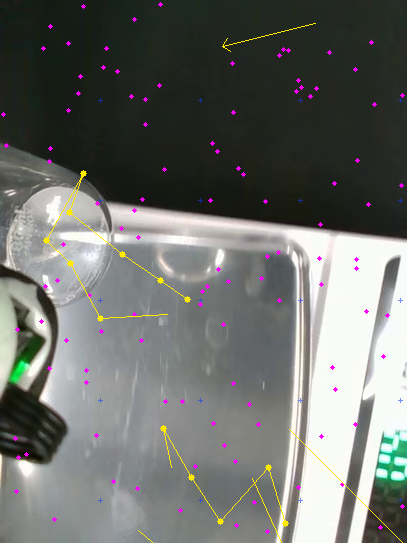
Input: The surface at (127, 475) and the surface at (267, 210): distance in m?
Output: ~0.147 m
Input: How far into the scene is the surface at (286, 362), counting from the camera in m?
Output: ~0.219 m
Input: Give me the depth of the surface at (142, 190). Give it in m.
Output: ~0.281 m
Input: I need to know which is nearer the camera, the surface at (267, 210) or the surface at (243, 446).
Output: The surface at (243, 446)
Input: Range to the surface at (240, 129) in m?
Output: ~0.270 m
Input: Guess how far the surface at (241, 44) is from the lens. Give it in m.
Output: ~0.267 m
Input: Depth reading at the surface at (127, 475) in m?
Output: ~0.248 m
